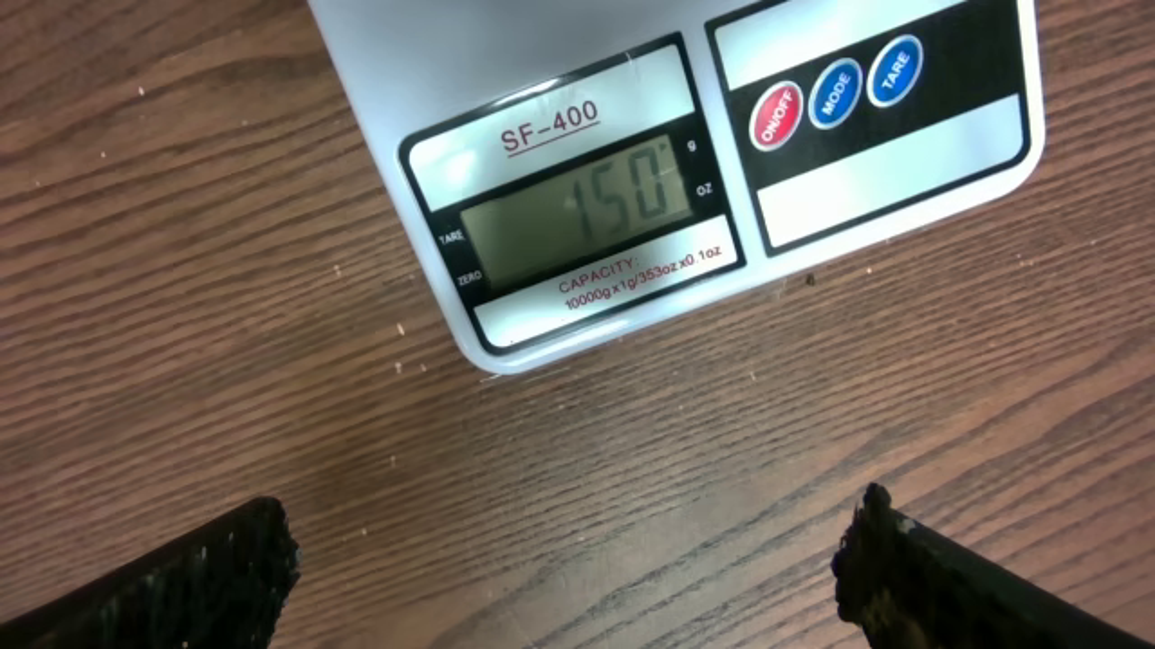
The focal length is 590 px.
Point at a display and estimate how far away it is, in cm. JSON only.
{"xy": [538, 228], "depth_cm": 13.8}
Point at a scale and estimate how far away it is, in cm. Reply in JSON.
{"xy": [643, 152], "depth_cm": 13.5}
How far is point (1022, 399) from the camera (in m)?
0.17
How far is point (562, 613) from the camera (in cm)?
17.8
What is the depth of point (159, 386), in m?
0.16
